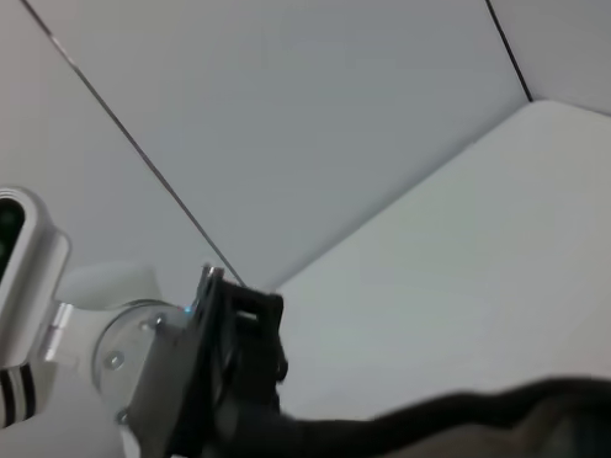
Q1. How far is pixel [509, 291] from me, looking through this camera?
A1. 646 mm

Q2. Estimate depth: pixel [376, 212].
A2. 865 mm

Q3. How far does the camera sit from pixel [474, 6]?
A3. 817 mm

